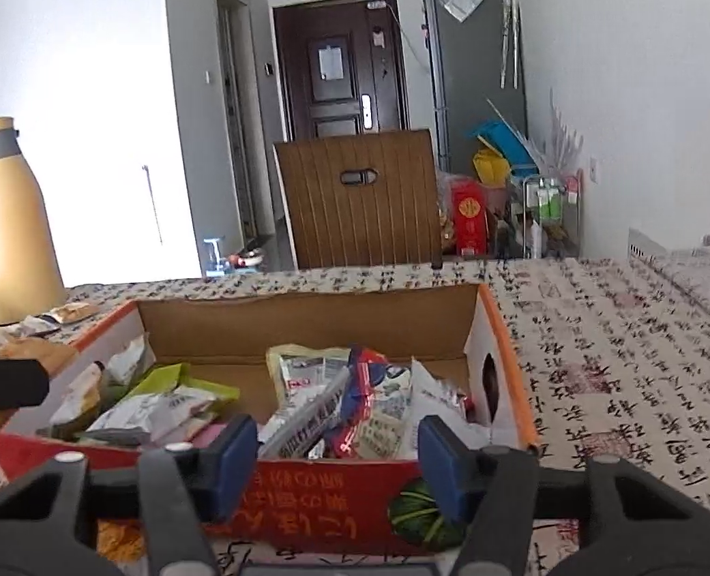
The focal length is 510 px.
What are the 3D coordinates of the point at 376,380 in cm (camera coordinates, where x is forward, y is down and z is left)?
(33.5, 6.2, -1.5)

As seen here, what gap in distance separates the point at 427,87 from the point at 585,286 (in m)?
4.328

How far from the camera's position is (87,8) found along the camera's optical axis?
2408mm

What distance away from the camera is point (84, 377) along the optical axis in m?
0.370

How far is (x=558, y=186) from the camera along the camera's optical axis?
1.879m

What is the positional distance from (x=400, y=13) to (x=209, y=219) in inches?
108.49

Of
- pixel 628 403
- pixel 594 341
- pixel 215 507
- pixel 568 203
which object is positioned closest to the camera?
pixel 215 507

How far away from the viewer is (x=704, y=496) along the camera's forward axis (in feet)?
0.766

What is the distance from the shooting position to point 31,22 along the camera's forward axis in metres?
2.440

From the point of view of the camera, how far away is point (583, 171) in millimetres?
1891

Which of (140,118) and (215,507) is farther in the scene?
(140,118)

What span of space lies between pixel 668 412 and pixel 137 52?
3.005 meters

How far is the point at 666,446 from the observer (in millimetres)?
286

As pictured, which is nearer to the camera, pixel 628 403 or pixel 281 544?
pixel 281 544

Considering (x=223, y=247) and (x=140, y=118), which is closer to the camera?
(x=140, y=118)

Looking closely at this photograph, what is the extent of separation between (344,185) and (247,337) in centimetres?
83.2

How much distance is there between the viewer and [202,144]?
117.40 inches

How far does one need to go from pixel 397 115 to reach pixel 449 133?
70.46 inches

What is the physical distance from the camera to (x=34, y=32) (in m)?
2.463

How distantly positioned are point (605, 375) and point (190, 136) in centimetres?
288.1

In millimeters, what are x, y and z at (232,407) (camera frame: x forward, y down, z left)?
(394, 96, 98)

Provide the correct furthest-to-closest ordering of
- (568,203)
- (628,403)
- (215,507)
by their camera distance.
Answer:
(568,203) > (628,403) > (215,507)

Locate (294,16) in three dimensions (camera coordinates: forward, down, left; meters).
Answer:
(4.352, -2.619, 0.562)
